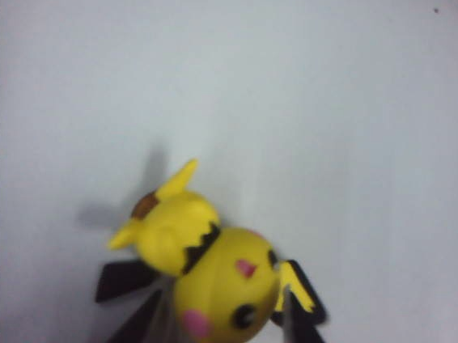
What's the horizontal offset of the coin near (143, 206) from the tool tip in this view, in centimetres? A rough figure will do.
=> My estimate is 2 centimetres left.
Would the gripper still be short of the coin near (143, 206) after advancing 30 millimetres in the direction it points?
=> no
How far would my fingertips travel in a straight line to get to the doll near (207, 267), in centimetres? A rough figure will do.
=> It's 1 centimetre.
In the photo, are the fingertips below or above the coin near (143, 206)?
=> In the photo, the fingertips are below the coin near (143, 206).
